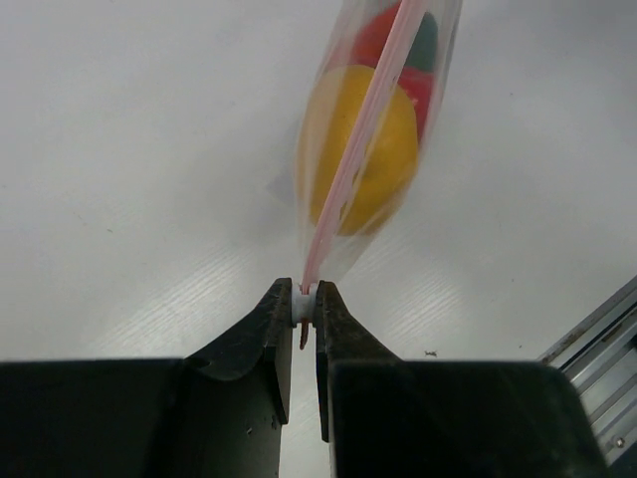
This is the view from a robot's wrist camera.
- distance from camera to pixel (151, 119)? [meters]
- about 0.373 metres
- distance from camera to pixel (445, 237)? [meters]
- about 0.395 metres
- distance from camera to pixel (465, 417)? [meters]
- about 0.031 metres
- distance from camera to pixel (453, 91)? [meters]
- about 0.416 metres
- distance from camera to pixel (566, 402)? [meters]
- about 0.033 metres
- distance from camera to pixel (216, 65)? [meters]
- about 0.388 metres
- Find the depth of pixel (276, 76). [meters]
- about 0.394 metres
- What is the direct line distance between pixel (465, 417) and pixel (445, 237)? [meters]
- about 0.382 metres
